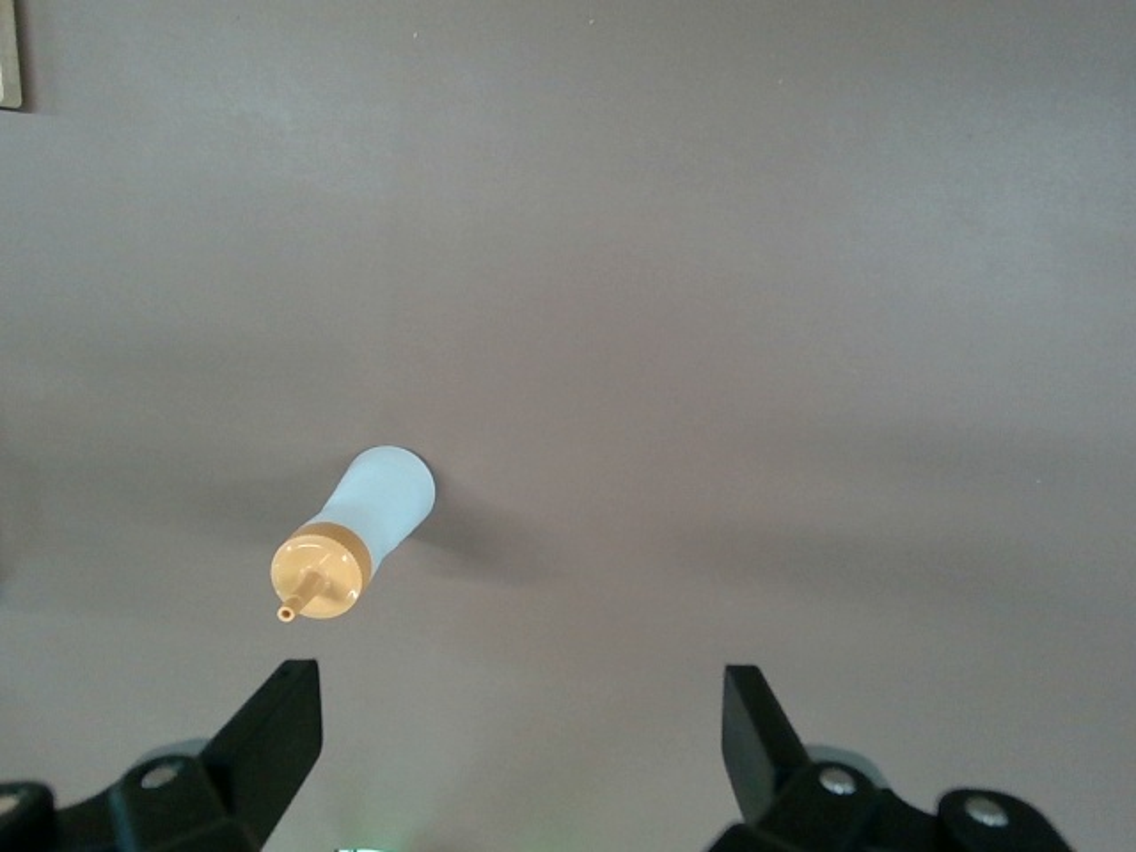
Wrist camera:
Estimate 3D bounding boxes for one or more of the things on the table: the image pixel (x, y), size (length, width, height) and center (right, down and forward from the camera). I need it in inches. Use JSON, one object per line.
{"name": "white squeeze bottle", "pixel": [386, 492], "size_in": [2.2, 2.2, 6.9], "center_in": [-5.2, 2.4, 17.9]}

